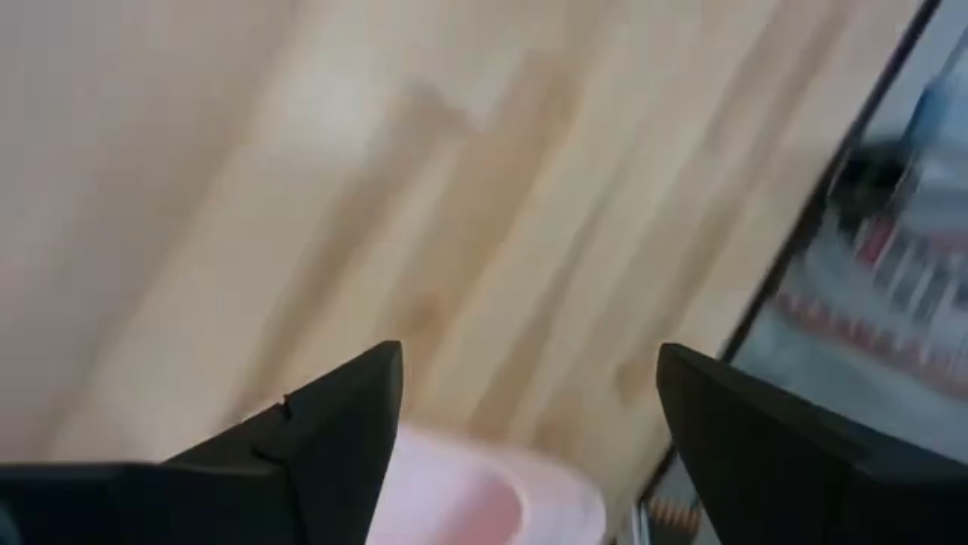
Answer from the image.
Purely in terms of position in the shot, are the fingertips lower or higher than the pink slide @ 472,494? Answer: Higher
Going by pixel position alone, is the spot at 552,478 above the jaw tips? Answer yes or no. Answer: No
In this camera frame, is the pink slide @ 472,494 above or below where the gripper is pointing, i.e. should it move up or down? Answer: Down
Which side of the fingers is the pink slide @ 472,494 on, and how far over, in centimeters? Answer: Left: 2.0 centimetres
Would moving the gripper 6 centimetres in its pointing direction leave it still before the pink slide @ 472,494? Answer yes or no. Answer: Yes
